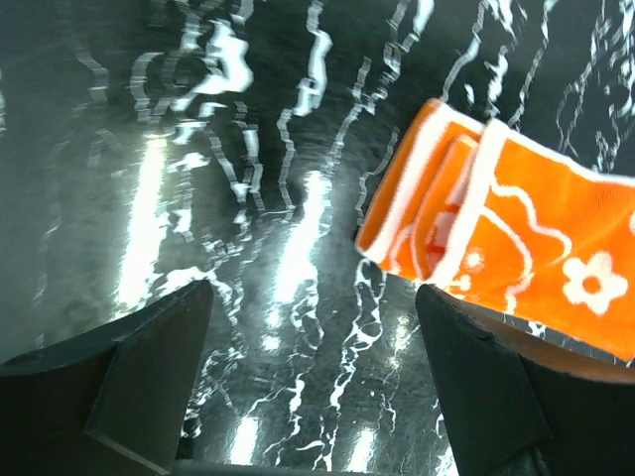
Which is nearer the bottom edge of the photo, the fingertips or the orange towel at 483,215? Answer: The fingertips are nearer the bottom of the photo than the orange towel at 483,215.
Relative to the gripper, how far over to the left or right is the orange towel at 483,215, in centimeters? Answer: Something like 11.5 centimeters to the right.
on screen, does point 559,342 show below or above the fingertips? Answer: In the photo, point 559,342 is below the fingertips.
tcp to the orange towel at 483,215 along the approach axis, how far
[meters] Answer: About 0.105 meters, forward only.
